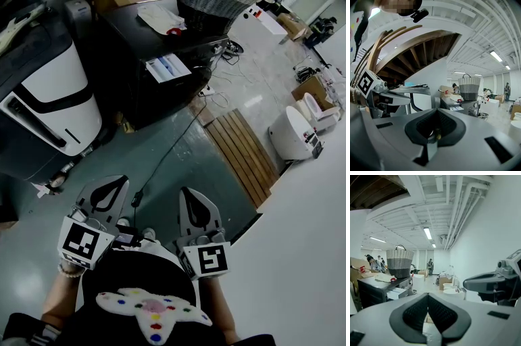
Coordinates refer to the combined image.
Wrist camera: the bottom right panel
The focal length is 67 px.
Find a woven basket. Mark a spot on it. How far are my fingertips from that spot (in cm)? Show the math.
Where the fingertips would meet: pixel (430, 290), depth ≈ 11.0 cm
Woven basket: pixel (399, 262), depth ≈ 89.8 cm
Forward = object depth - fingertip depth = 89.8 - 11.0 = 78.8 cm
Right of the fingertips ≈ -37.3 cm
Down from the fingertips ≈ -1.8 cm
Distance = √(forward² + right² + down²) = √(78.8² + (-37.3)² + (-1.8)²) = 87.2 cm
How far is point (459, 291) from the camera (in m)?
1.76
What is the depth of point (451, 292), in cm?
179.7
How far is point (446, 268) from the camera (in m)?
4.83
